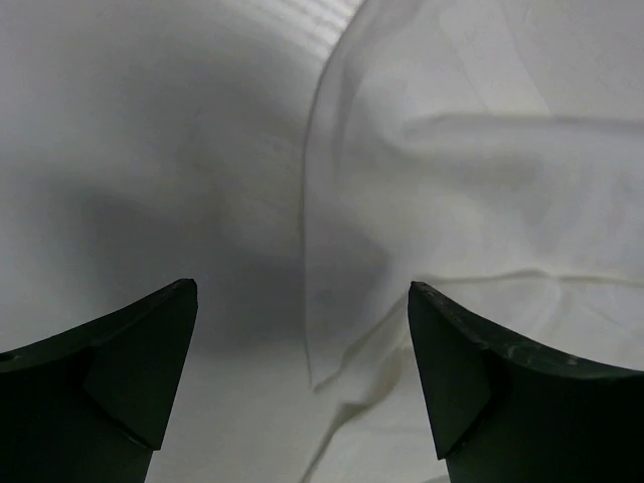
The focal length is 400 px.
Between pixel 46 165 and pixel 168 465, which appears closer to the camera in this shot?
pixel 46 165

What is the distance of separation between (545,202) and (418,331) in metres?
0.073

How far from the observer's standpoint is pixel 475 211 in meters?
0.154

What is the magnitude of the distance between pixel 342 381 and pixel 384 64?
0.140 metres

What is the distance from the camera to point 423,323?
128 millimetres

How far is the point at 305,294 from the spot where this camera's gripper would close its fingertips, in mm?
19

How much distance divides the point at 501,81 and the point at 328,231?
81 mm

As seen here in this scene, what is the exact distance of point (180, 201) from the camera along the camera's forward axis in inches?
5.74

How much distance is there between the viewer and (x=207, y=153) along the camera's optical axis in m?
0.139

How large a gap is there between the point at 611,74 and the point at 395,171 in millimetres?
85

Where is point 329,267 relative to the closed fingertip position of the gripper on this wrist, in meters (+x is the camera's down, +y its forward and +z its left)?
(-0.008, 0.014, -0.012)

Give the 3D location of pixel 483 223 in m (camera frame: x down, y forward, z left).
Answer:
(-0.009, 0.157, -0.068)

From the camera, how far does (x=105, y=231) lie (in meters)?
0.148

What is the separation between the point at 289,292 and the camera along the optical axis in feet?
0.549

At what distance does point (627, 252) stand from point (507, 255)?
5.1 cm

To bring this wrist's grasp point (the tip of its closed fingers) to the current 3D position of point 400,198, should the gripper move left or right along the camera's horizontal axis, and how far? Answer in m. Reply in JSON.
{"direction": "right", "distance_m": 0.038}

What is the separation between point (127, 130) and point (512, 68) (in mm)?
134

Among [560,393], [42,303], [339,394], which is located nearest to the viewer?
[560,393]

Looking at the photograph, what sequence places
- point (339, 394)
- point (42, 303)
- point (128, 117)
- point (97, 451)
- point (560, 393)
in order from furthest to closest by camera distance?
point (339, 394) > point (42, 303) > point (128, 117) > point (97, 451) > point (560, 393)

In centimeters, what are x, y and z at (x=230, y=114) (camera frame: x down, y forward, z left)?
(-4.5, 13.5, 2.8)

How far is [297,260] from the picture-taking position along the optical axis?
0.528 feet

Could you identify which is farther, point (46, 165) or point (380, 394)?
point (380, 394)

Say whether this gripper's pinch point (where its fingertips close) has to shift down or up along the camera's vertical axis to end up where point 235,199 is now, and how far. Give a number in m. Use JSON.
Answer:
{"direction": "up", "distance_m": 0.034}

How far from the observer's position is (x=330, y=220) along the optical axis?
0.153m

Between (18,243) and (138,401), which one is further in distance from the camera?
(18,243)

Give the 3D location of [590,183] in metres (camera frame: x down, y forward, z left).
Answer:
(-0.023, 0.147, -0.104)

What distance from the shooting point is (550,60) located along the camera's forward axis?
0.450 ft
